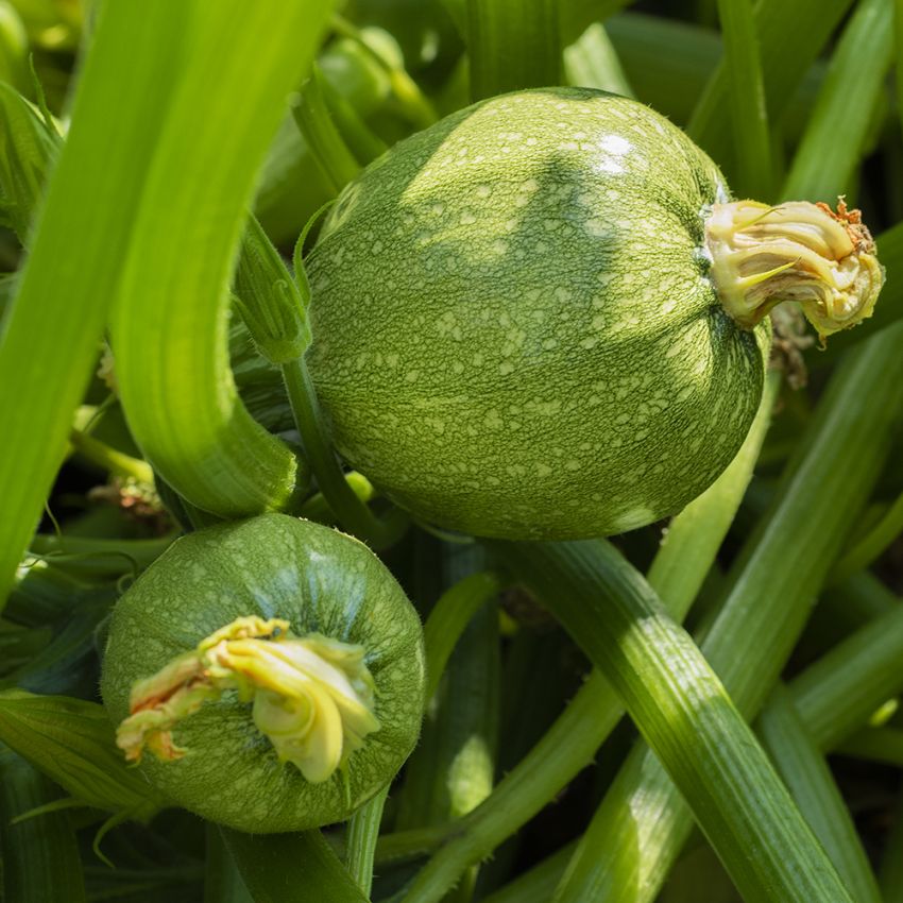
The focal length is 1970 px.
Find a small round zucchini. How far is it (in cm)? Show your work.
Position in the image: (559, 313)
Edges: (308, 360), (873, 254)
Size in the image = √((873 - 308)² + (360 - 254)²) = 575 px
Real size ≈ 12.5 cm
Distance from the camera = focal length × real size / size in the image = 1970 × 12.5 / 575 = 42.8 cm
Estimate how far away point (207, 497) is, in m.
0.413
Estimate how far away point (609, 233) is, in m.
0.421
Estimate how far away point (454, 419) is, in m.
0.425
